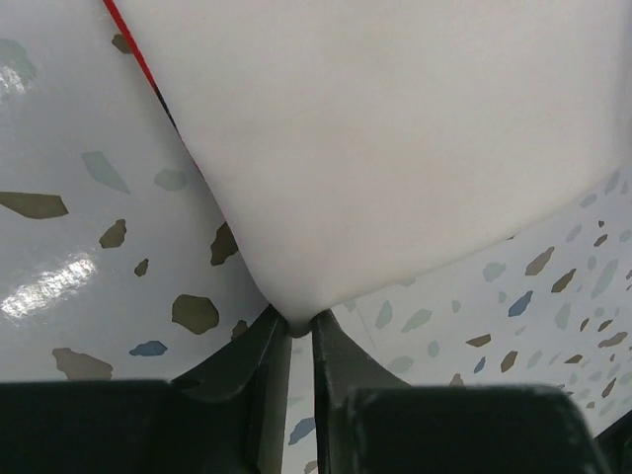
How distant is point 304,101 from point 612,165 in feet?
0.55

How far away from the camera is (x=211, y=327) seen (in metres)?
0.14

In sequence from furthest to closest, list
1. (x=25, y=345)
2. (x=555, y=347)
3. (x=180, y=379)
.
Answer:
(x=555, y=347)
(x=25, y=345)
(x=180, y=379)

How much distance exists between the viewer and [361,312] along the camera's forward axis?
0.17m

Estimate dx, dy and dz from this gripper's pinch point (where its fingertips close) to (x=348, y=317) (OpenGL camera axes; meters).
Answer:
(0.019, -0.009, -0.020)

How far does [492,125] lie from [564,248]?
0.10 meters

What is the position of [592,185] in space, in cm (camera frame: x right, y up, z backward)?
(13.5, 2.7, -19.0)

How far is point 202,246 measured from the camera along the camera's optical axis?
13.0 cm

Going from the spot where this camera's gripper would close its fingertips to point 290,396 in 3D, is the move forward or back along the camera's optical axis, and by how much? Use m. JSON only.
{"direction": "forward", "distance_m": 0.025}

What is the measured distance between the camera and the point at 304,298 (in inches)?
5.50

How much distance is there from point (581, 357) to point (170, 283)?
28.1cm

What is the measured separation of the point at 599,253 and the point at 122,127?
253 mm

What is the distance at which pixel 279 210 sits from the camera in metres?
0.13

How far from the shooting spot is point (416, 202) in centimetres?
15.2

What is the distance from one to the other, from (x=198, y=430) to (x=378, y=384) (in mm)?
40

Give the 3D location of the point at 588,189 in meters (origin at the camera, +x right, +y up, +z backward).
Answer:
(0.132, 0.025, -0.190)

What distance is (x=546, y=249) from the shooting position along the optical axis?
8.00 inches

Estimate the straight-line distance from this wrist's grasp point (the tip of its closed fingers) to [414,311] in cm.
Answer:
6.3

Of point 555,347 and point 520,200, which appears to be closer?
point 520,200

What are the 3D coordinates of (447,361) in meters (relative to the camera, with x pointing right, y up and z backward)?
(0.069, -0.067, -0.210)

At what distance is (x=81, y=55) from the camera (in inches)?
3.80

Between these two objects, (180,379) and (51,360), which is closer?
(180,379)

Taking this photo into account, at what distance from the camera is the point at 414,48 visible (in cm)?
12.8

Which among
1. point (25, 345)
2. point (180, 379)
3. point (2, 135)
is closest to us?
point (180, 379)

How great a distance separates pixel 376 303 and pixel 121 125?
11.9cm

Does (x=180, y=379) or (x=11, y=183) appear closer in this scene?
(x=180, y=379)

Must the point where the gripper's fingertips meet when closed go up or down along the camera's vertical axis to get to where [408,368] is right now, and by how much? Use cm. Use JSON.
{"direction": "down", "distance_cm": 4.2}
